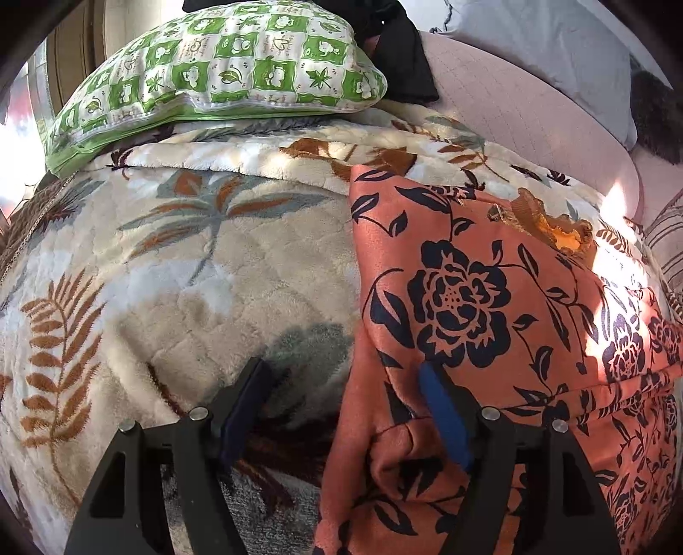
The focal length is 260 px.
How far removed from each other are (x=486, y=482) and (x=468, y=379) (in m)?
0.07

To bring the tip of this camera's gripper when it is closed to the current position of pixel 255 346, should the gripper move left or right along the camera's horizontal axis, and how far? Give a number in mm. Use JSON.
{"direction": "left", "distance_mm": 42}

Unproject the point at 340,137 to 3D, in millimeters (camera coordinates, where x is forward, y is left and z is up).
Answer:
(273, 0, 187)

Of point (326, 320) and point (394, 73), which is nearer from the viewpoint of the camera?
point (326, 320)

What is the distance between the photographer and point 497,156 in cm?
31.4

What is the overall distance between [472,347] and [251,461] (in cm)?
11.6

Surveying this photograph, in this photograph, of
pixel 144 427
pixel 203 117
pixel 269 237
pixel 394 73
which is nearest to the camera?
pixel 144 427

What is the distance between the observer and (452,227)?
0.15 m

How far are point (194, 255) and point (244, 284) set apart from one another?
1.80 inches

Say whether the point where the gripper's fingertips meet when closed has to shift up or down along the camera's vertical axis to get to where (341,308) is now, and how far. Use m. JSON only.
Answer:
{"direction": "up", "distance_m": 0.027}

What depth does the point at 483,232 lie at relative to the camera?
0.16 meters

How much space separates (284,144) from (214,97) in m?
0.11

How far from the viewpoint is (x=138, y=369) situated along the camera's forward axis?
0.10 meters

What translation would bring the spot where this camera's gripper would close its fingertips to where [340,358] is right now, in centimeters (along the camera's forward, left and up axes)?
(-0.3, 0.0, 0.3)

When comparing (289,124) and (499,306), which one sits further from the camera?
(289,124)

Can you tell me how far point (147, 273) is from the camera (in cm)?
13.8

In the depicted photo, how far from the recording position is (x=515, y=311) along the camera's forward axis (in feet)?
0.43

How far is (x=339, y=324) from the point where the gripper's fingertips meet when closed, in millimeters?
20

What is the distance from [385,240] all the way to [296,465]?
118 millimetres

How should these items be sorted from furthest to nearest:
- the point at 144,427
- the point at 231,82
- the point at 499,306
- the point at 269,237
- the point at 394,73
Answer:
the point at 394,73, the point at 231,82, the point at 269,237, the point at 499,306, the point at 144,427

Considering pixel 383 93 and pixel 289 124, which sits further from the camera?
pixel 289 124

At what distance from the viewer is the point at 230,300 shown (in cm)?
13.6

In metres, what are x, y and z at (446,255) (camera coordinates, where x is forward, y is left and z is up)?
(0.143, -0.062, 0.023)

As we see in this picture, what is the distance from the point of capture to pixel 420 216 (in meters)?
0.15

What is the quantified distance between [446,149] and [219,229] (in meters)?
0.29

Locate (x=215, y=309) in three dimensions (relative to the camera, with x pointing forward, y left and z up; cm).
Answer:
(13.2, 6.8, -0.8)

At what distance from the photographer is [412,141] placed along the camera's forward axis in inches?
10.93
